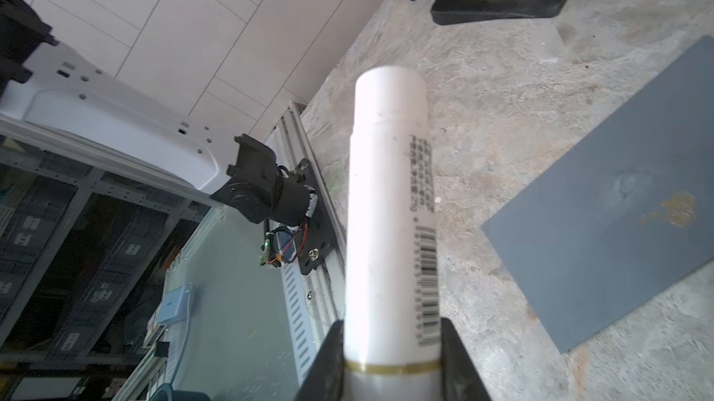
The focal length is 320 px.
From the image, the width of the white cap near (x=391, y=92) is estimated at 2.2 cm.
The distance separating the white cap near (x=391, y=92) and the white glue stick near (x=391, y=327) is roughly 5.9 cm.
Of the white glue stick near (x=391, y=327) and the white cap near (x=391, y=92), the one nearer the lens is the white glue stick.
